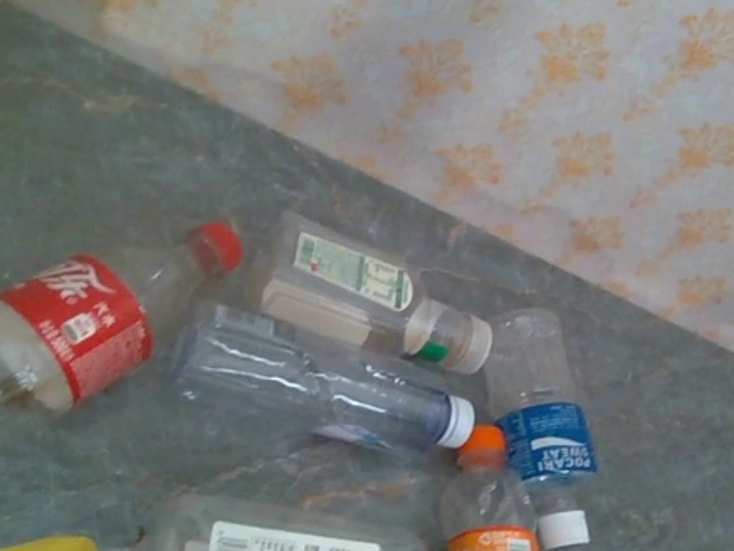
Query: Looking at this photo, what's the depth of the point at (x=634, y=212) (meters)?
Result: It's 0.56 meters away.
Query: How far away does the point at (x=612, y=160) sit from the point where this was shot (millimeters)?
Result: Depth: 524 millimeters.
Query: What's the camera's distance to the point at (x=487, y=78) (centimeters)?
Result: That's 48 centimeters.
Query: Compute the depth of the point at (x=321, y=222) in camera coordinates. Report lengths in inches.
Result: Somewhere near 19 inches.
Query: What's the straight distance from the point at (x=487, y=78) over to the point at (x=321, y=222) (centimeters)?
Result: Roughly 16 centimeters.
